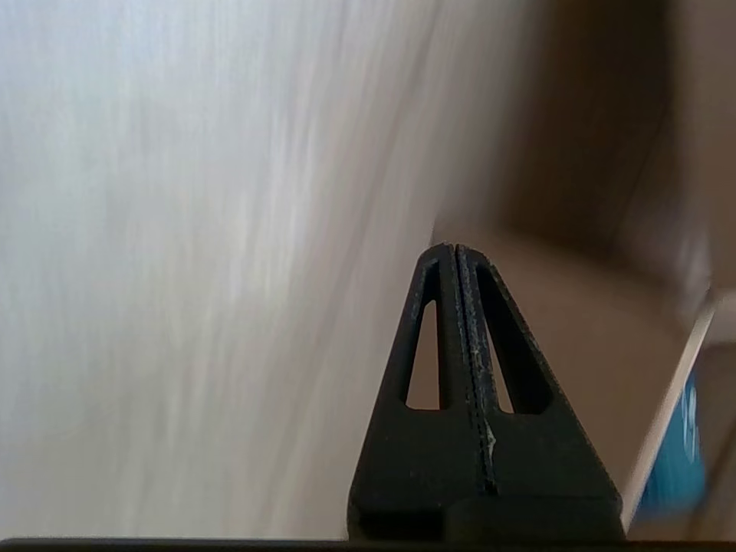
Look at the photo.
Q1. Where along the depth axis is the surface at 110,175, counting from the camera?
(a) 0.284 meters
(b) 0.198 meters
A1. b

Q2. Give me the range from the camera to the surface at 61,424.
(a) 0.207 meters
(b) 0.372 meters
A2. a

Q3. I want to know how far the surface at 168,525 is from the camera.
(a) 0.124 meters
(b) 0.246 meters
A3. b

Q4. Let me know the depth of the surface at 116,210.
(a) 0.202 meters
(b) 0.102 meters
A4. a

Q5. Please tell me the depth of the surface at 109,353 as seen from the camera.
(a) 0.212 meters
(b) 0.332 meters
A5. a

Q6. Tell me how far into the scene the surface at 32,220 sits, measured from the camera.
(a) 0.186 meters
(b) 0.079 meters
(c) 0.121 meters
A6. a

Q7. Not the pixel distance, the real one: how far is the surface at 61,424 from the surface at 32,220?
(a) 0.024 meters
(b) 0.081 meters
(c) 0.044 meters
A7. b

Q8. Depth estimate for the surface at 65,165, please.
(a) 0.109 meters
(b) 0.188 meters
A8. b

